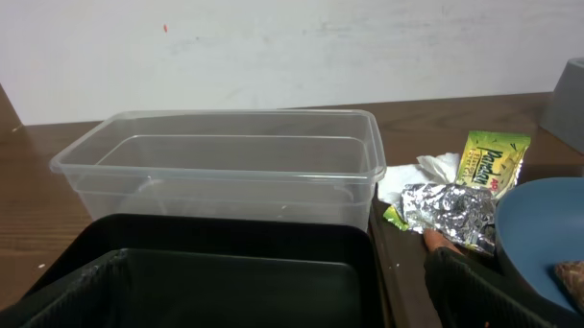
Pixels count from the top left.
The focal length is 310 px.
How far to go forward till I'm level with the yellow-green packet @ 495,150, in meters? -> Something like 0.216 m.
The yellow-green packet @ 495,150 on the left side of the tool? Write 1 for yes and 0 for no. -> 0
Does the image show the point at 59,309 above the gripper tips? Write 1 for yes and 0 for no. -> 0.
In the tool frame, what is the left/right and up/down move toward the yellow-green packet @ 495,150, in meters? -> Move the gripper 0.221 m to the right and 0.062 m down.
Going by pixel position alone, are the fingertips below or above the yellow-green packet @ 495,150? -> The fingertips appear below the yellow-green packet @ 495,150 in the picture.
